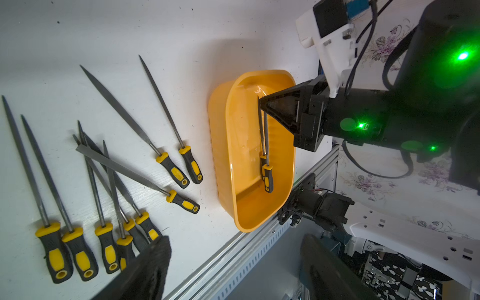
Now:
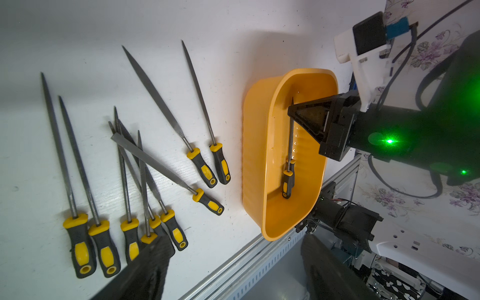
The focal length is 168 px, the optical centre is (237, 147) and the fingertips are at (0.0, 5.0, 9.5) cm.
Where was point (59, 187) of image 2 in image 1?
[29, 199]
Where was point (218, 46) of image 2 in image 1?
[177, 57]
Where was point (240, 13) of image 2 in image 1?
[195, 26]
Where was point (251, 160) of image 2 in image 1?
[219, 159]
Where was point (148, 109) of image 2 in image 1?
[112, 120]
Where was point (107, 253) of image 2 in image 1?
[83, 258]
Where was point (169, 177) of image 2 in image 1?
[140, 181]
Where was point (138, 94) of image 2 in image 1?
[100, 107]
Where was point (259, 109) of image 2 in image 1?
[220, 111]
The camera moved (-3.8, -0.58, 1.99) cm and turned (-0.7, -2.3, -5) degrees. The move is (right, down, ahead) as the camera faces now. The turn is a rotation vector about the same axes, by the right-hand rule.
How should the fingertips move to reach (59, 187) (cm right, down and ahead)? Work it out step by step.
Match in image 1: (29, 199)
Lens distortion: small
With the camera's turn undone = (29, 199) rotated by (0.7, 2.3, 5) degrees = (42, 177)
Parallax in x = 42 - 59 = -17 px
Pixels from centre = 42 - 237 = -195 px
Depth = (focal length · move right - pixels from centre · move ahead) / parallax = (168 · (-3.8) - (-195) · 1.99) / (-17) = (-638.4 - (-388.05)) / (-17) = -250.35 / (-17) = 14.7 cm
Right of the camera ≈ -15.6 cm
Down from the camera ≈ 3.3 cm
From the fingertips = (right, down, depth) - fingertips = (-15.6, 3.3, 14.7) - (0.0, 5.0, 9.5) = (-15.6, -1.7, 5.2) cm
Would closing now pinch that exact spot? no
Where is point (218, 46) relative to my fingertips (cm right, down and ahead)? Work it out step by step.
Match in image 1: (177, 57)
Lens distortion: small
With the camera's turn undone = (177, 57) rotated by (0.7, 2.3, 5) degrees = (192, 51)
Parallax in x = 192 - 218 = -26 px
Pixels from centre = 192 - 237 = -45 px
Depth = (focal length · move right - pixels from centre · move ahead) / parallax = (168 · (-3.8) - (-45) · 1.99) / (-26) = (-638.4 - (-89.55)) / (-26) = -548.85 / (-26) = 21.1 cm
Right of the camera ≈ -2.3 cm
Down from the camera ≈ -11.8 cm
From the fingertips = (right, down, depth) - fingertips = (-2.3, -11.8, 21.1) - (0.0, 5.0, 9.5) = (-2.3, -16.8, 11.6) cm
Would closing now pinch that exact spot? no
